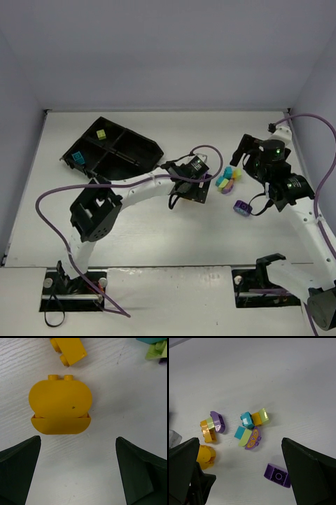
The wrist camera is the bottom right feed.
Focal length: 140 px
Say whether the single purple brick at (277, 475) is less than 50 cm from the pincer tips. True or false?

True

